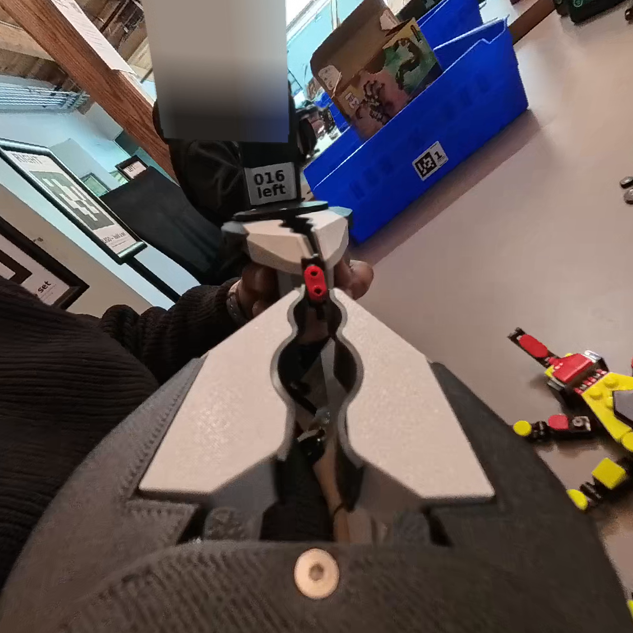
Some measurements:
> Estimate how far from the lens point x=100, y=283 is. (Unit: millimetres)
3639 millimetres.
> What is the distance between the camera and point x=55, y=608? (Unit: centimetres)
4.9 centimetres.
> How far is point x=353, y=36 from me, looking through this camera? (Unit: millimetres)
538 millimetres.
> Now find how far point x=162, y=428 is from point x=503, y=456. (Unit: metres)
0.069 metres.
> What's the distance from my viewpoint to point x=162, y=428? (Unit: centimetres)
7.5 centimetres.
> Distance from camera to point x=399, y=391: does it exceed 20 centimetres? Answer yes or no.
No.
